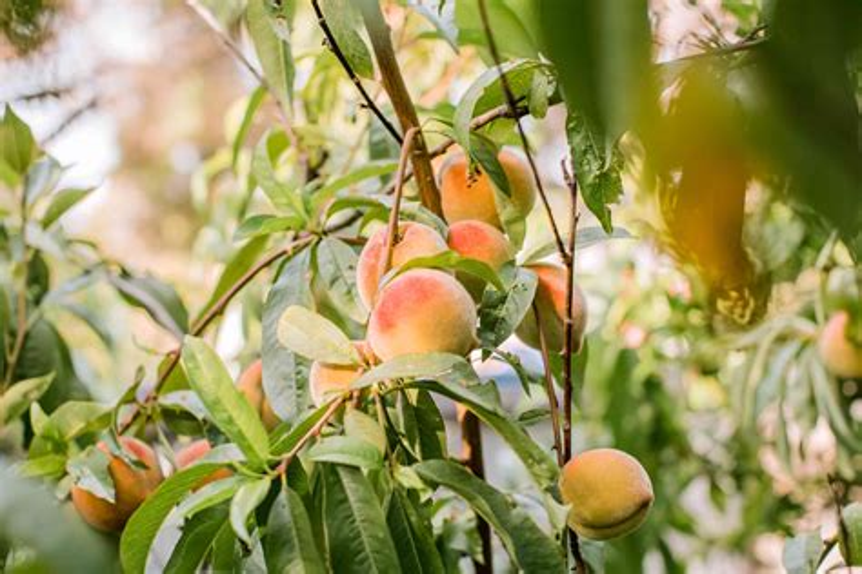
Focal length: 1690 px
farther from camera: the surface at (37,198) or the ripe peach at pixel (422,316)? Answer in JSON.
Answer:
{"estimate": "surface at (37,198)"}
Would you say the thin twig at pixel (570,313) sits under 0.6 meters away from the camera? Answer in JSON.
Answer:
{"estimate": false}
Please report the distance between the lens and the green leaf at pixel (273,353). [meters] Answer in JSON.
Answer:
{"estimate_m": 1.060}
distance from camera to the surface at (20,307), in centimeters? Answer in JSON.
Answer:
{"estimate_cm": 138.3}
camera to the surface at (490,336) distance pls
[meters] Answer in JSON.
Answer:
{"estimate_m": 0.972}
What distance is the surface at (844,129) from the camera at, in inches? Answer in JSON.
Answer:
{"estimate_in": 20.8}
